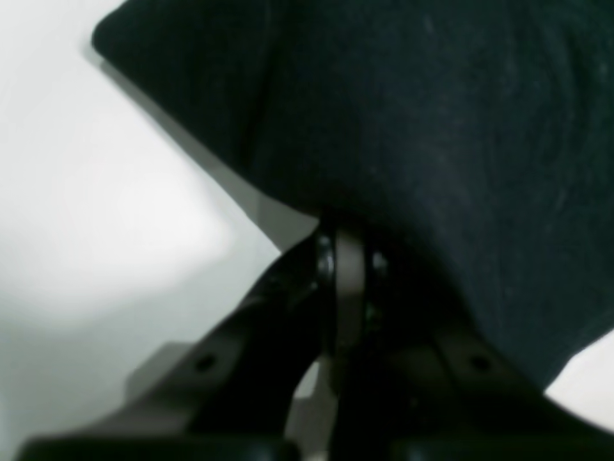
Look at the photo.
### What's the camera's distance to the point at <52, 34>?
1) 40 mm
2) 120 mm
3) 23 mm
4) 69 mm
2) 120 mm

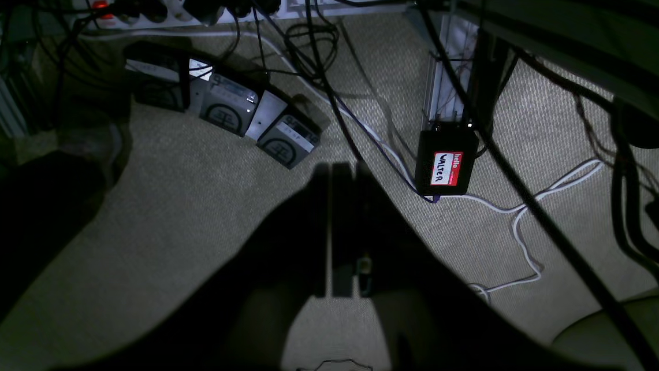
### What's the camera's distance to the point at <445, 122>?
1) 265 mm
2) 556 mm
2) 556 mm

